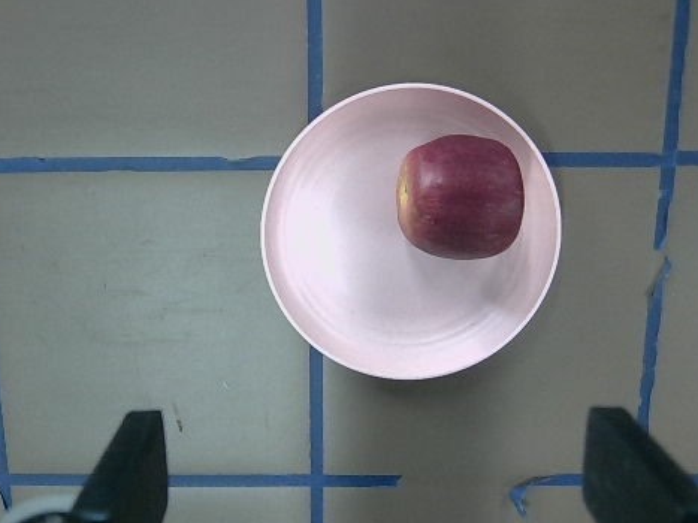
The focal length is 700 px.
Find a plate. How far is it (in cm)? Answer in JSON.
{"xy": [341, 290], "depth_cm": 48.5}
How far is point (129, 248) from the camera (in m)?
0.491
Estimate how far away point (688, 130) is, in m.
0.466
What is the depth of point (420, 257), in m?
0.481
